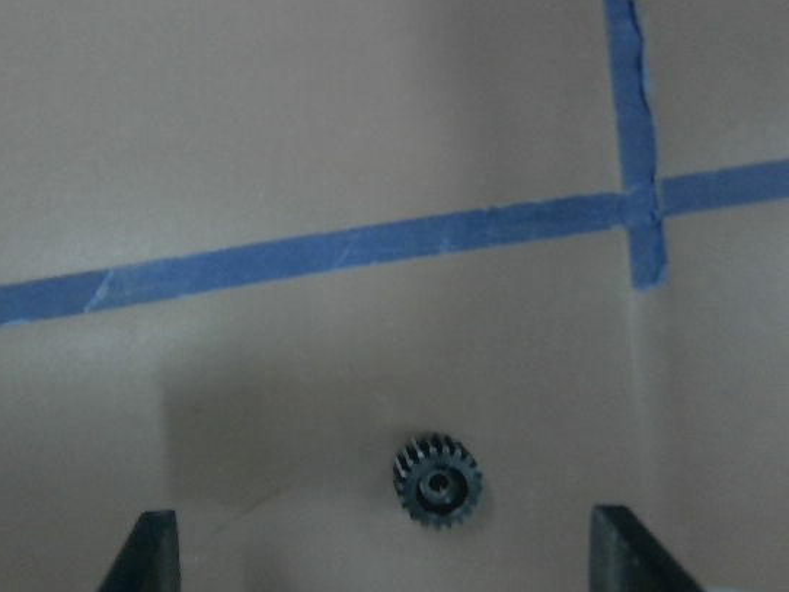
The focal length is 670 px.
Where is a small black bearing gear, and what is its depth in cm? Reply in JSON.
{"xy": [437, 477], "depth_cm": 17.6}
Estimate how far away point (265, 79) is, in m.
0.166
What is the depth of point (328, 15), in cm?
16.5
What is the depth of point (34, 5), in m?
0.162
